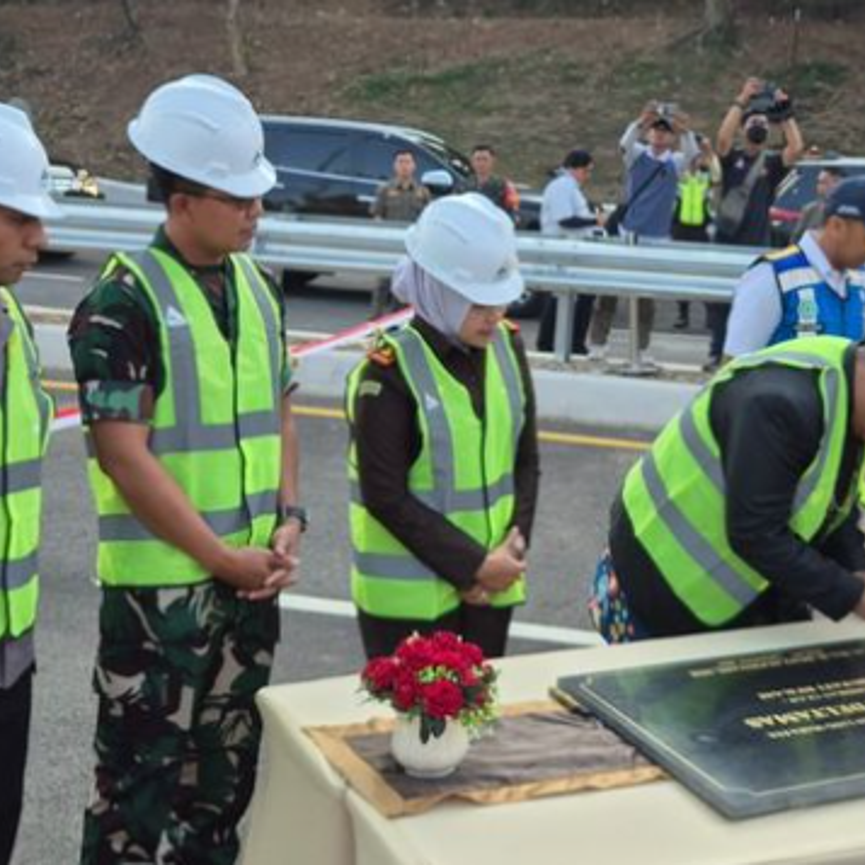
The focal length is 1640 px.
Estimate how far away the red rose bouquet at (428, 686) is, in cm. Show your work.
Opposite edges: (361, 679), (496, 679)
Physical span ≈ 23.5 cm
Span in pixels = 496 - 361 = 135 px
Depth = focal length × physical span / span in pixels = 1640 × 23.5 / 135 = 285.5 cm
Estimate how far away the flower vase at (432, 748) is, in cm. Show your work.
Opposite edges: (389, 745), (470, 745)
Physical span ≈ 14.0 cm
Span in pixels = 470 - 389 = 81 px
Depth = focal length × physical span / span in pixels = 1640 × 14.0 / 81 = 283.5 cm
